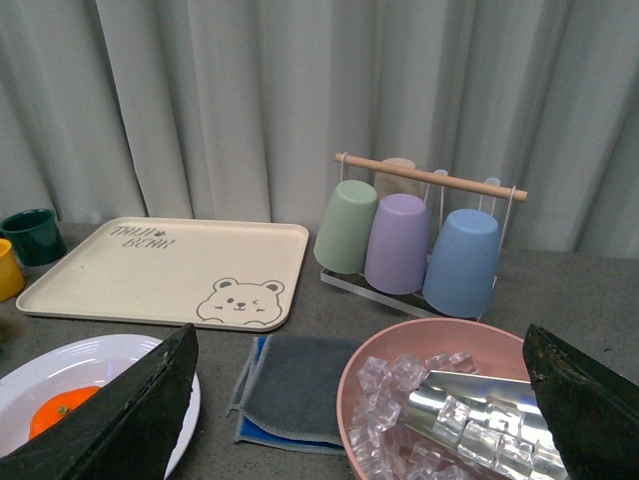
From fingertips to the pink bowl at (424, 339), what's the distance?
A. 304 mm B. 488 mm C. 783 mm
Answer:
A
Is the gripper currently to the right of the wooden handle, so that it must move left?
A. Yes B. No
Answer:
B
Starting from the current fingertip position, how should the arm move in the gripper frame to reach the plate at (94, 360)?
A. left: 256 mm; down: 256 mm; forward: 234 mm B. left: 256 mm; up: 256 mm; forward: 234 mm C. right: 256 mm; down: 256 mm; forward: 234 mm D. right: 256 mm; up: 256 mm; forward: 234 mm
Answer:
A
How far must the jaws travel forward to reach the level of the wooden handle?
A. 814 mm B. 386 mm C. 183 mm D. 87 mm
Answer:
B
